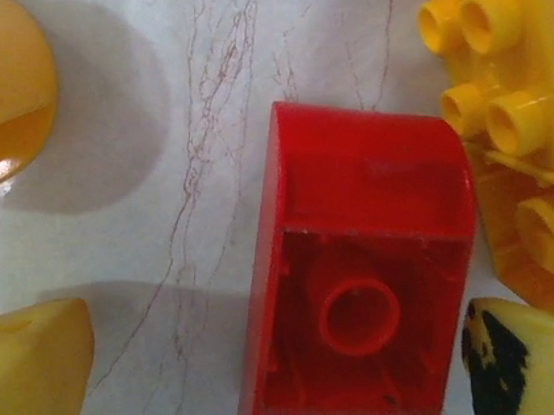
In this photo, is the upturned red lego at pixel (x=362, y=276) on the left or the right side of the gripper? Right
Which vertical image direction should the gripper follow to keep its distance from the upturned red lego at pixel (x=362, y=276)? Down
